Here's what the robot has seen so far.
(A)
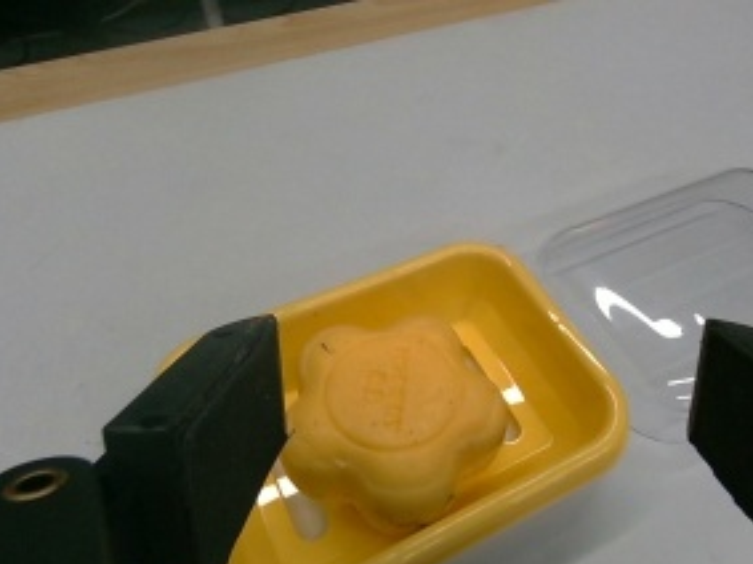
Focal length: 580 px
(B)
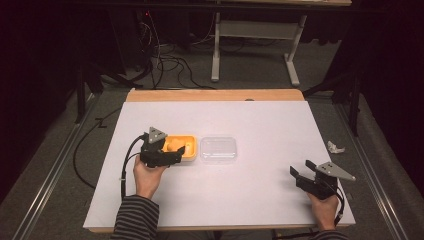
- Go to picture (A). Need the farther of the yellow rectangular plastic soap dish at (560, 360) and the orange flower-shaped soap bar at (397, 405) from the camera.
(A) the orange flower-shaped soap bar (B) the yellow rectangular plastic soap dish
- B
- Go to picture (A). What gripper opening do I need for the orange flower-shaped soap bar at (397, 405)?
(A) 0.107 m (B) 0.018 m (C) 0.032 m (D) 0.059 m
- D
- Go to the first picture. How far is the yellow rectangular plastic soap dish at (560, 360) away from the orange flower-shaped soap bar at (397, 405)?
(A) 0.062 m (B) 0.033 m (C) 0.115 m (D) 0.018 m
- A
